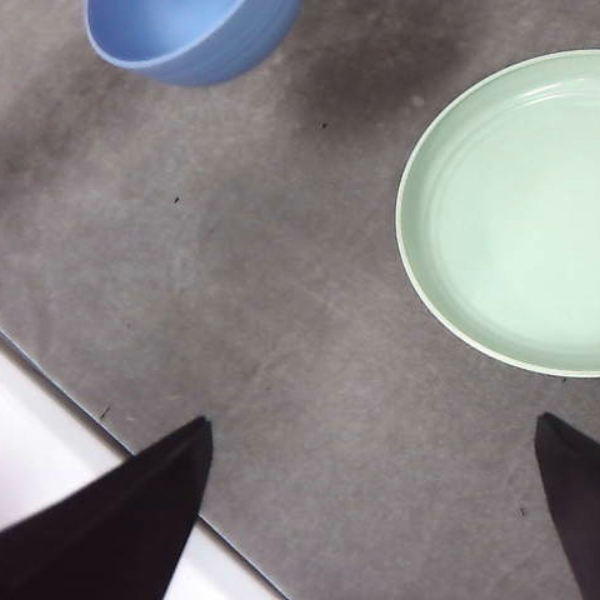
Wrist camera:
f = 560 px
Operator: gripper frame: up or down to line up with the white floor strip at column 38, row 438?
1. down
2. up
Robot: 1
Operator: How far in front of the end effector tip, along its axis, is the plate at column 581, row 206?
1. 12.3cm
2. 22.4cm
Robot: 2
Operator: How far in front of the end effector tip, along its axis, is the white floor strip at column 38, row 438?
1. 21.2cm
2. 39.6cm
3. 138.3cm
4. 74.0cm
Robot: 1
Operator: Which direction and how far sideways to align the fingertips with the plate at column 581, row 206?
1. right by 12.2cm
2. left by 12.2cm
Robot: 1
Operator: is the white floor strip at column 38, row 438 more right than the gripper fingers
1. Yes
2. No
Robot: 2
